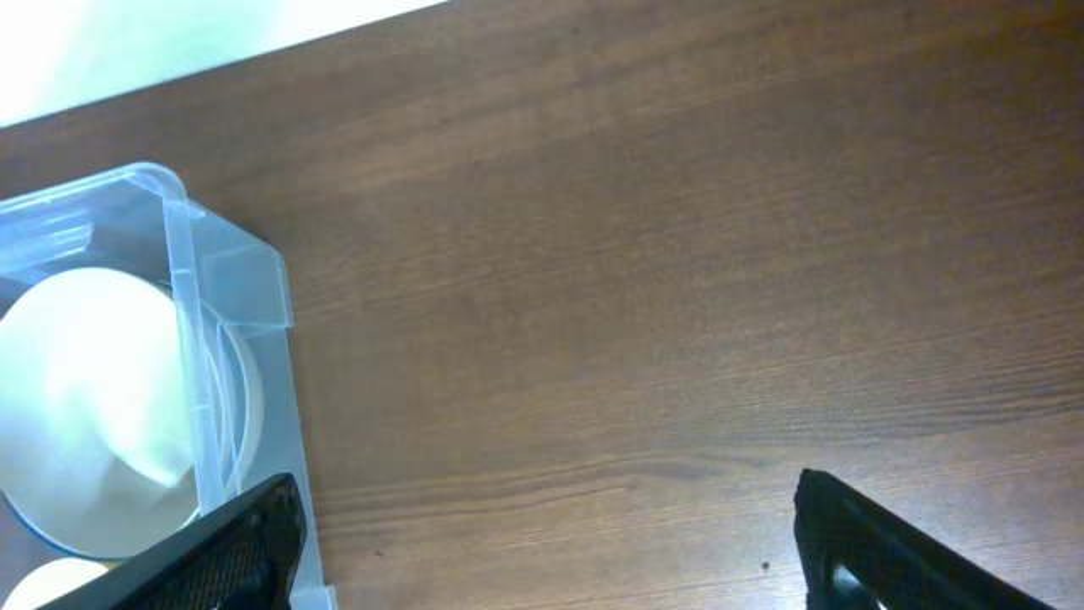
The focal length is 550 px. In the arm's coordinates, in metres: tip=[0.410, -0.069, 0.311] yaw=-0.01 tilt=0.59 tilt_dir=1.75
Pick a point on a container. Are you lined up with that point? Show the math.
Container: at (119, 221)
Going straight down, the gripper lands at: (592, 415)
Gap right in the picture ≈ -0.316 m
Gap up in the picture ≈ 0.128 m
Picture right, in the arm's axes = (cos(yaw), sin(yaw)) = (cos(-0.01), sin(-0.01)) = (1.000, -0.010)
Picture up, in the arm's axes = (-sin(yaw), cos(yaw)) = (0.010, 1.000)
Move = gap right * picture right + gap up * picture up = -0.316 * (1.000, -0.010) + 0.128 * (0.010, 1.000) = (-0.315, 0.131) m
Target = tip + move = (0.410, -0.069) + (-0.315, 0.131) = (0.095, 0.062) m
Length of the move = sqrt((-0.315)^2 + 0.131^2) = 0.341 m
Lined up (within 0.02 m)? 0.341 >= 0.02, so no
